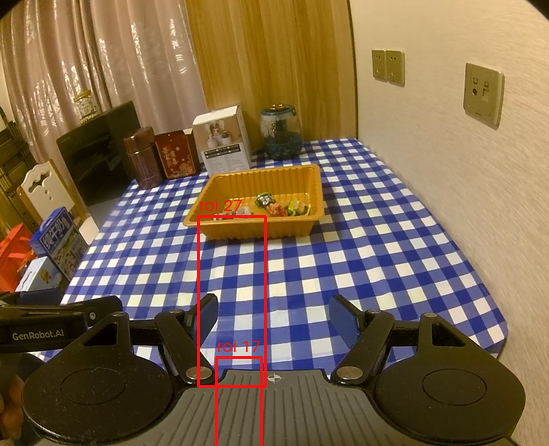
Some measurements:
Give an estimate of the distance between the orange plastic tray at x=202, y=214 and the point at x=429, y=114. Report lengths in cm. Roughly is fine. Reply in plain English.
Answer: Approximately 53 cm.
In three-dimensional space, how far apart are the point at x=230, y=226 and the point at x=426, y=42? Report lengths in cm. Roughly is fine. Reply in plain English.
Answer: About 55 cm apart.
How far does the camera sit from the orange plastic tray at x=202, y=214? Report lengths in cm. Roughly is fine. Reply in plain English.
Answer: Roughly 54 cm.
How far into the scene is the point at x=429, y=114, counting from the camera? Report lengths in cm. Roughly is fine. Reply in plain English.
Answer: 41 cm or so.
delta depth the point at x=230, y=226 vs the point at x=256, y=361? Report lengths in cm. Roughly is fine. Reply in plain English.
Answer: 17 cm behind.
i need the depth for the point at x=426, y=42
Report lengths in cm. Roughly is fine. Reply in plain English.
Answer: The point at x=426, y=42 sits about 32 cm away.
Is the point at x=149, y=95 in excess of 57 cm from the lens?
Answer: Yes.
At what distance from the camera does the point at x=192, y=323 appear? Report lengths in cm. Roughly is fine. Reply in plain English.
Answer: About 9 cm.
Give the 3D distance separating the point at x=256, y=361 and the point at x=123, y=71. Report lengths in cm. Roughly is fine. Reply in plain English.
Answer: Around 184 cm.
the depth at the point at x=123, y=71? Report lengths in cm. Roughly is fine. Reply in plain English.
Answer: I'd estimate 122 cm.
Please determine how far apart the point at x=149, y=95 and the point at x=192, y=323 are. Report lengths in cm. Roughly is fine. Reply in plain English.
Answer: I get 179 cm.
